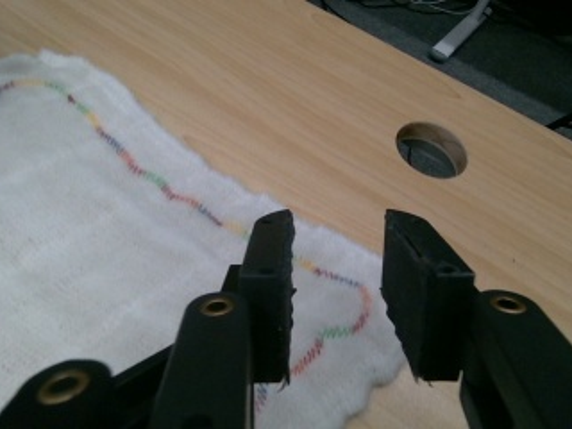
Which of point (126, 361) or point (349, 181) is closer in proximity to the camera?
point (126, 361)

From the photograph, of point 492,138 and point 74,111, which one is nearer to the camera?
point 74,111

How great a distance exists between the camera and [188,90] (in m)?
0.255

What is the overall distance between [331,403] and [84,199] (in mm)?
155

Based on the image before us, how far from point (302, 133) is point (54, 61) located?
165 millimetres

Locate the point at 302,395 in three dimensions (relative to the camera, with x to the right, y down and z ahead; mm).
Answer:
(7, 77, 165)

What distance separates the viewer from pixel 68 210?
0.650ft

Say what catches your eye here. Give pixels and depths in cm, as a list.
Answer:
- cloth (61, 269): 18.2 cm

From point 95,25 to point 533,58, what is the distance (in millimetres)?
1825

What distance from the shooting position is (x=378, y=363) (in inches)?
6.91

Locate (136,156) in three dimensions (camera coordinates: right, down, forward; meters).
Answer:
(-0.083, -0.032, 0.221)

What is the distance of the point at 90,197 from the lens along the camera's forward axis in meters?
0.203

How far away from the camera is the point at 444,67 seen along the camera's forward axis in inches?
56.93

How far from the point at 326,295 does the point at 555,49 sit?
2.009m

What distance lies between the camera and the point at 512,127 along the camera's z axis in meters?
0.279

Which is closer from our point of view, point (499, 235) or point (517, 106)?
point (499, 235)

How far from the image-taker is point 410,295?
0.079 meters

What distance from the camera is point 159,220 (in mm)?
201
